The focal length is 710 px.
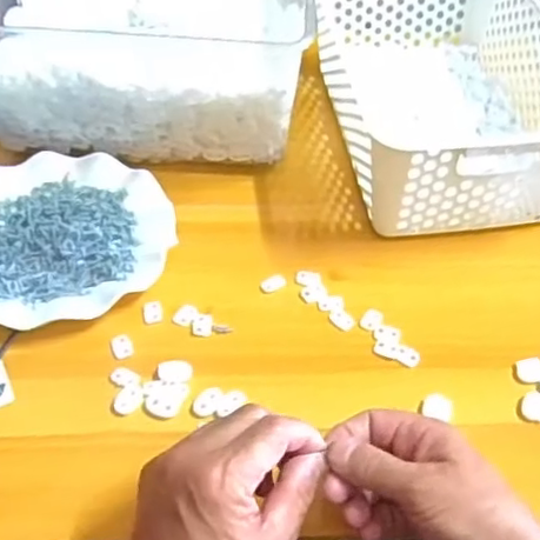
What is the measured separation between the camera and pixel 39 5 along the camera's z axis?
0.711 m

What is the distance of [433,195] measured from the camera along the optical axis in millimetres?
556

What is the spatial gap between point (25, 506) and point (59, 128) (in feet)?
1.067

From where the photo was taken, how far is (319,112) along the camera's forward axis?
28.43 inches

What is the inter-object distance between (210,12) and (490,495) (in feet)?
1.735

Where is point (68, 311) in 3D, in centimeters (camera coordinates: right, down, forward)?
(-14.7, 3.1, 54.0)

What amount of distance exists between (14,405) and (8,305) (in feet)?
0.256

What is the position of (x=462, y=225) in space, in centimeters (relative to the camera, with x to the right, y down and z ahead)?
(16.3, -3.8, 58.8)

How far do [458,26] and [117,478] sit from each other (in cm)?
57.8

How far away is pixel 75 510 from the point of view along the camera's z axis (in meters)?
0.450

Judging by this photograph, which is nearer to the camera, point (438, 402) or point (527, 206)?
point (438, 402)

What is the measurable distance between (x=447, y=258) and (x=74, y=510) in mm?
345

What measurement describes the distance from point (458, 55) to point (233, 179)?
0.293 metres

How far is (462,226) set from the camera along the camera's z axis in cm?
58.9

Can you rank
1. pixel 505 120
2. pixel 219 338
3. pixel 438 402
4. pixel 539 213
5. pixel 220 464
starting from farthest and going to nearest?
pixel 505 120 > pixel 539 213 > pixel 219 338 > pixel 438 402 > pixel 220 464

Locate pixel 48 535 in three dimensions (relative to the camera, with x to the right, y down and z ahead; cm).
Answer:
(-13.3, 16.1, 43.8)

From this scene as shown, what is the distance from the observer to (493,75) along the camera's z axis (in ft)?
2.348

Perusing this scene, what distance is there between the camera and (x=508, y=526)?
0.351m

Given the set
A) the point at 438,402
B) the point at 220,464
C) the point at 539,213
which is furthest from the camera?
the point at 539,213

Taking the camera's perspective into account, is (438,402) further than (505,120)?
No

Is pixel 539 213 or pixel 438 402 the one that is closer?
pixel 438 402

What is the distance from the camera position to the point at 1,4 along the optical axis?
27.67 inches

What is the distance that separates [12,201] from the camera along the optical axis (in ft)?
2.027
